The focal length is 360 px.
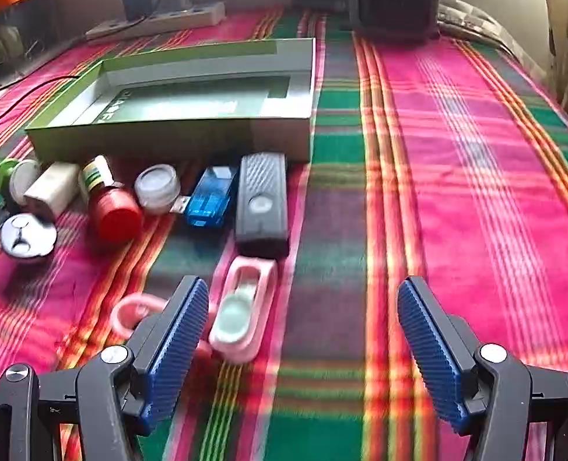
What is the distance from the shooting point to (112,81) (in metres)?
0.352

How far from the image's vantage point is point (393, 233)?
0.191 metres

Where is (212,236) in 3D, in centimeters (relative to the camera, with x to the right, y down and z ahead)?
(-4.0, 0.4, 19.9)

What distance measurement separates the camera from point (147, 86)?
342mm

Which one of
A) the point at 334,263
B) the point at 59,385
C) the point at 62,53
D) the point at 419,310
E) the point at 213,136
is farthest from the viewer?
the point at 62,53

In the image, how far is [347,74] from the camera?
13.04 inches

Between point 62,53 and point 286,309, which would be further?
point 62,53

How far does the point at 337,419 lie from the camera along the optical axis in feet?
0.422

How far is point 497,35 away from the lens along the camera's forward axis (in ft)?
1.319

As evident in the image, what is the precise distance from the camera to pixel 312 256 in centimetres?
18.5

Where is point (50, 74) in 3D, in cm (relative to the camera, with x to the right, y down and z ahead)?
(-37.8, -23.5, 44.4)

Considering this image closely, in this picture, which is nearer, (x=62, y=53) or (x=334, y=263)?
(x=334, y=263)

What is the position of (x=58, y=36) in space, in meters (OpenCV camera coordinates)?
(-0.520, -0.418, 0.605)

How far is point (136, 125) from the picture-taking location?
227 millimetres

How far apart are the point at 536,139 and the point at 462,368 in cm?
26.6

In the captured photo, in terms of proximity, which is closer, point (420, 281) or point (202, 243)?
point (420, 281)

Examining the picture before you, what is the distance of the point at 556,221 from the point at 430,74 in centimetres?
21.9

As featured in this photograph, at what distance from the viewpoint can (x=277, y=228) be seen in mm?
172

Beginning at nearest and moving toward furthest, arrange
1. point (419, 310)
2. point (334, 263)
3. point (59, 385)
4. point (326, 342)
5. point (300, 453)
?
1. point (59, 385)
2. point (419, 310)
3. point (300, 453)
4. point (326, 342)
5. point (334, 263)

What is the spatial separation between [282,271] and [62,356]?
0.408ft

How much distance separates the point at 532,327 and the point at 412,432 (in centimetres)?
7.9

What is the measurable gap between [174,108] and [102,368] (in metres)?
0.276

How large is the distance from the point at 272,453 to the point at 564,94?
1.892 ft
